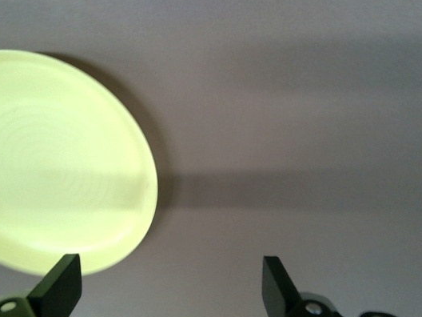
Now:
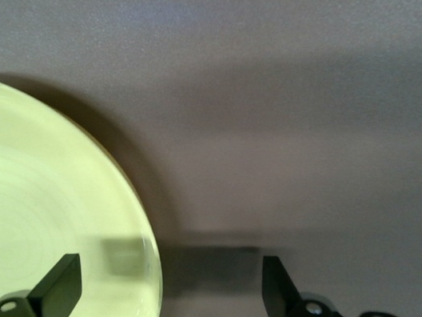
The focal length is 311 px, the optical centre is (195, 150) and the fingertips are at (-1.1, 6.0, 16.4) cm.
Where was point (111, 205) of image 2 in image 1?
[125, 145]
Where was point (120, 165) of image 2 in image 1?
[132, 118]
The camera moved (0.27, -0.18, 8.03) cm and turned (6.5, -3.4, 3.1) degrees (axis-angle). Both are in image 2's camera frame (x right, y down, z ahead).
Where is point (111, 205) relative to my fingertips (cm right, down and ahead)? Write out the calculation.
Match in image 1: (125, 145)
Lens distortion: small
Corrected for the turn = (125, 145) rotated by (-6.5, 3.4, -3.1) degrees = (145, 184)
Disparity in x = 145 − 111 = 34 px
Pixels from centre = 145 − 195 = -50 px
Depth = (focal length × move right − pixels from centre × move ahead) / disparity = (311 × 0.27 − (-50) × 8.03) / 34 = (83.97 − (-401.5)) / 34 = 485.47 / 34 = 14.3 cm
Right of the camera = (x − centre x) × depth / focal length = (111 − 195) × 14.3 / 311 = -3.9 cm
Down from the camera = (y − centre y) × depth / focal length = (205 − 150) × 14.3 / 311 = 2.5 cm
From the fingertips = (right, down, depth) − fingertips = (-3.9, 2.5, 14.3) − (-1.1, 6.0, 16.4) = (-2.8, -3.5, -2.1) cm
Would the fingertips close on that exact spot? no
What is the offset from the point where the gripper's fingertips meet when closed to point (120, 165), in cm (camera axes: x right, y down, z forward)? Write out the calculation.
Match in image 1: (132, 118)
Lens distortion: small
Corrected for the turn = (132, 118) rotated by (-6.5, 3.4, -3.1) degrees = (151, 156)
Disparity in x = 151 − 120 = 31 px
Pixels from centre = 151 − 195 = -44 px
Depth = (focal length × move right − pixels from centre × move ahead) / disparity = (311 × 0.27 − (-44) × 8.03) / 31 = (83.97 − (-353.32)) / 31 = 437.29 / 31 = 14.1 cm
Right of the camera = (x − centre x) × depth / focal length = (120 − 195) × 14.1 / 311 = -3.4 cm
Down from the camera = (y − centre y) × depth / focal length = (165 − 150) × 14.1 / 311 = 0.7 cm
From the fingertips = (right, down, depth) − fingertips = (-3.4, 0.7, 14.1) − (-1.1, 6.0, 16.4) = (-2.3, -5.3, -2.3) cm
Would the fingertips close on that exact spot? no
